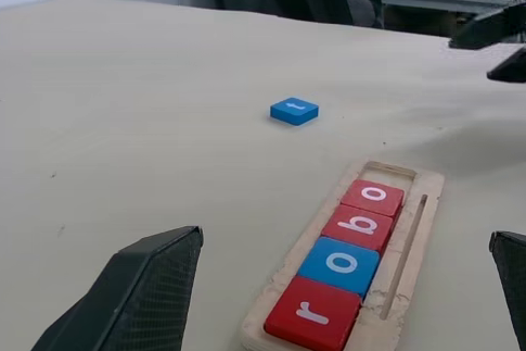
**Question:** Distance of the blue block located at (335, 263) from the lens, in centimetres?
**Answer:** 21 centimetres.

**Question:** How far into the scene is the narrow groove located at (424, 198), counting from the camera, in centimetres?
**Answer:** 29 centimetres.

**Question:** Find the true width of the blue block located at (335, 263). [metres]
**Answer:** 0.03 metres.

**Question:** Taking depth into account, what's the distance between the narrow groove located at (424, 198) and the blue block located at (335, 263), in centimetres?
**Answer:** 10 centimetres.

